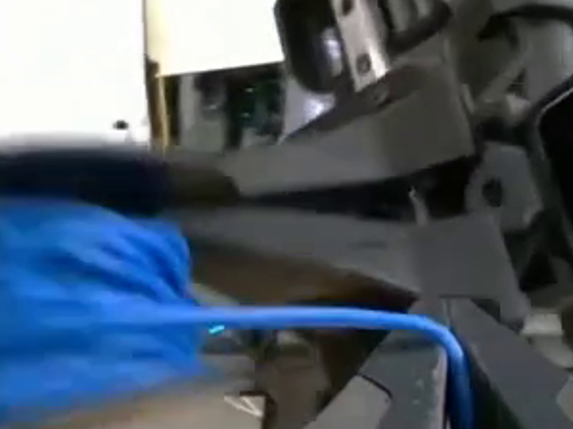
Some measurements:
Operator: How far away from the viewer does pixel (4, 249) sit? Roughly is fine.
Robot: 3 inches
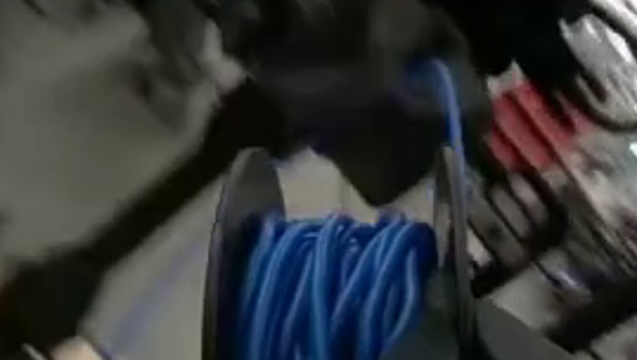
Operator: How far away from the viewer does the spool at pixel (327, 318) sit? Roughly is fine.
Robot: 5 inches
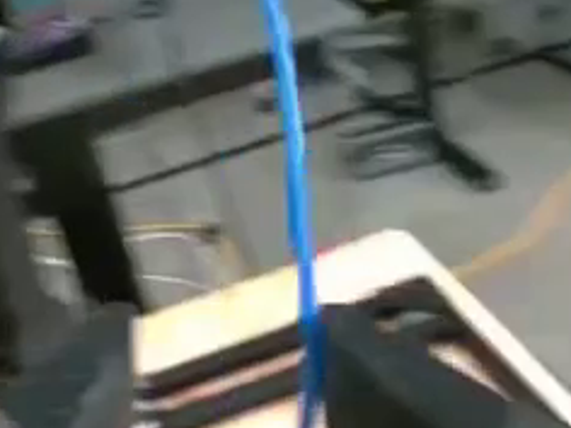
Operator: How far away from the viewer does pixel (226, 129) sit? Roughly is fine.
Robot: 119 inches
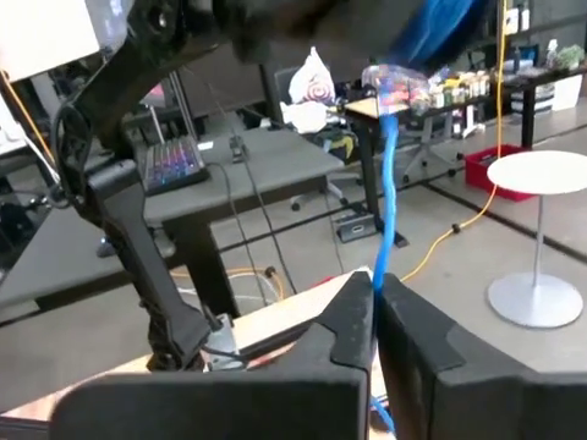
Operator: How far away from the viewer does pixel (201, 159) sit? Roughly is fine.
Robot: 42 inches
